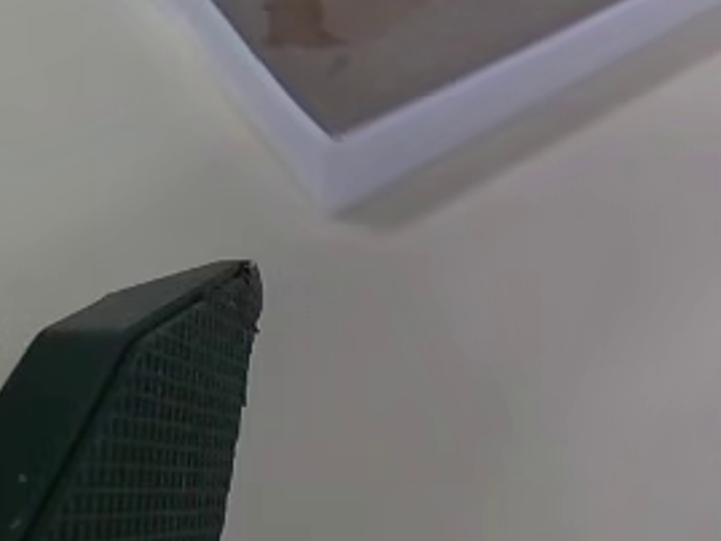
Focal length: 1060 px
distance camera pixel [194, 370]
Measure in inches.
3.4 in
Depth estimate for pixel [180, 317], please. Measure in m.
0.085 m
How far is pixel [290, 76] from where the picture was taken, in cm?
20.4 cm
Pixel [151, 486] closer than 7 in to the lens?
yep
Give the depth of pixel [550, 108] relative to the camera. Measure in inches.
8.0 in
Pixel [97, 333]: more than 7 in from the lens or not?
nope
